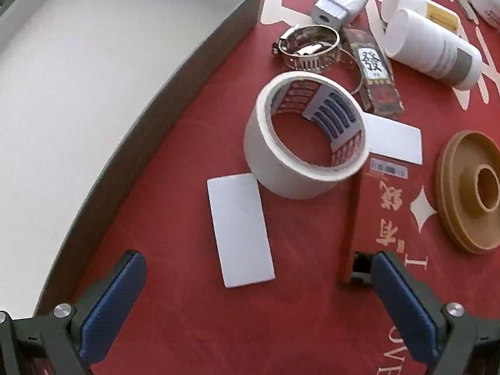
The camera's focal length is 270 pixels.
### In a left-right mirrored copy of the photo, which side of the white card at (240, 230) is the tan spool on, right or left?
left

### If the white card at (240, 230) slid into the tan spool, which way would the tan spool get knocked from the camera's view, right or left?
right

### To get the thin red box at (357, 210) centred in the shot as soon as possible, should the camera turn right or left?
right

